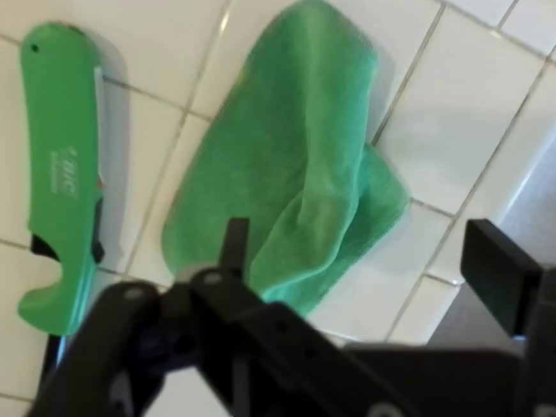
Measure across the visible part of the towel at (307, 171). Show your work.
True size ≈ 13.2 cm
Edges: (213, 119), (397, 221)
Size in pixels = √((397 - 213)² + (221 - 119)²) = 210 px
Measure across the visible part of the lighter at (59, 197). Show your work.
True size ≈ 17.9 cm
Edges: (59, 336), (61, 24)
Size in pixels = √((61 - 59)² + (336 - 24)²) = 312 px
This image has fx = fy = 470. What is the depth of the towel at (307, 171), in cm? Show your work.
Distance = focal length × true size / size in pixels = 470 × 13.2 / 210 = 29.5 cm
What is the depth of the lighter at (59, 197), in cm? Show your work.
Distance = focal length × true size / size in pixels = 470 × 17.9 / 312 = 27.0 cm
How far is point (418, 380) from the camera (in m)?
0.087
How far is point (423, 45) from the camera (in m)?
0.271
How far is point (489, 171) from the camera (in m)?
0.308
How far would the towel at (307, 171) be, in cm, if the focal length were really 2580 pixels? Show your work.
Distance = focal length × true size / size in pixels = 2580 × 13.2 / 210 = 162.2 cm
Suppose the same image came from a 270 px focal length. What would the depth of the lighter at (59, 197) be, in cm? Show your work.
Distance = focal length × true size / size in pixels = 270 × 17.9 / 312 = 15.5 cm
